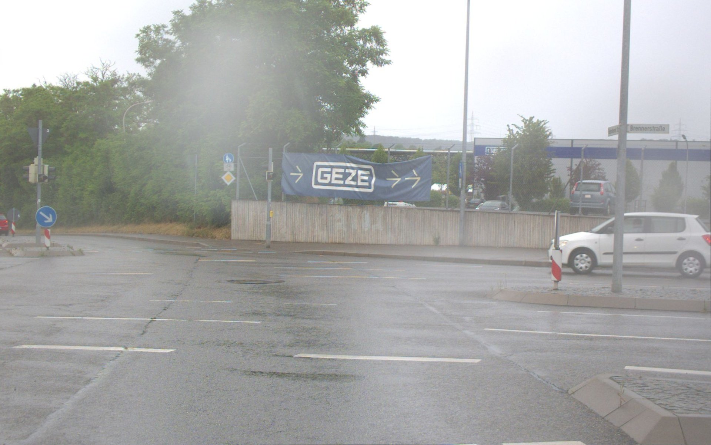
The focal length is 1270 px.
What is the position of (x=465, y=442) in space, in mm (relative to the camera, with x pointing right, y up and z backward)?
(704, -1394, -7937)

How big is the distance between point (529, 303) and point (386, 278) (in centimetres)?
604

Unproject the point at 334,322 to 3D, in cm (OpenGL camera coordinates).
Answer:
(-23, -130, -1595)

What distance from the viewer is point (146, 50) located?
5907 cm

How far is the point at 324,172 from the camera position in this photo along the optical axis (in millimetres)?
44673

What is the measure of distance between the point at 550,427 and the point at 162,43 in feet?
172

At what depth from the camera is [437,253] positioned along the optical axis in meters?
35.5

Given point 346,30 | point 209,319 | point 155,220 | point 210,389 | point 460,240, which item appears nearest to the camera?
point 210,389

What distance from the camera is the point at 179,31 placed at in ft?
195

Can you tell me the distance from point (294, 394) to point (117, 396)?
1366mm

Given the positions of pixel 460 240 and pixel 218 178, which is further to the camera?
pixel 218 178

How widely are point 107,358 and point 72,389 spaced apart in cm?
199

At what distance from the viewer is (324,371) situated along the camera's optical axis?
11392 millimetres

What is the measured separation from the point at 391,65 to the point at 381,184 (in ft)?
31.5

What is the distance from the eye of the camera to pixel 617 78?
20.3 m

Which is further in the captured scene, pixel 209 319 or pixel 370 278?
pixel 370 278

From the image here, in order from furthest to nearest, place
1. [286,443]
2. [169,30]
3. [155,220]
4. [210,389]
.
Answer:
[155,220] > [169,30] > [210,389] > [286,443]

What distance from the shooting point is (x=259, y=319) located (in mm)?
16557

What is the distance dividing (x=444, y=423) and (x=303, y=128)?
3994 cm

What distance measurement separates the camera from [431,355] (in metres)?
12.8

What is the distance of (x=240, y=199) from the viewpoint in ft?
163

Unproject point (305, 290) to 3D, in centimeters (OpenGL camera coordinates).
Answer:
(-82, -123, -2181)
